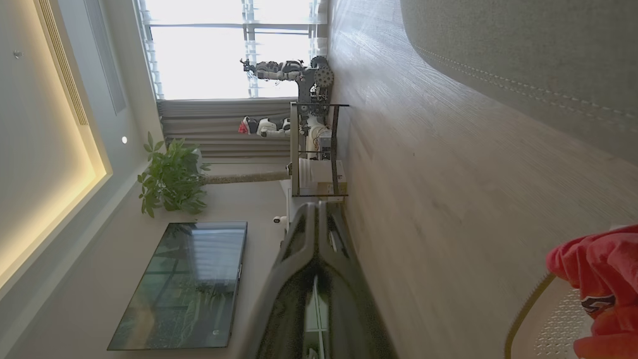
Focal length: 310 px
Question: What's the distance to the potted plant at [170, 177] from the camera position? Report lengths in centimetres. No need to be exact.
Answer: About 306 centimetres.

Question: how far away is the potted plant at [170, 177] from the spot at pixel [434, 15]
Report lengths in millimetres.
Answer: About 3145 millimetres.

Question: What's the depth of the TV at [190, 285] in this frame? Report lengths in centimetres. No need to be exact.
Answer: About 229 centimetres.

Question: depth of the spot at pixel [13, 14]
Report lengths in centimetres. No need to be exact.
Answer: About 247 centimetres.

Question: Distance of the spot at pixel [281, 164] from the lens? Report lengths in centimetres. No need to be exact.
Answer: About 375 centimetres.

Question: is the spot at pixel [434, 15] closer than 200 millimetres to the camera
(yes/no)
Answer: No.

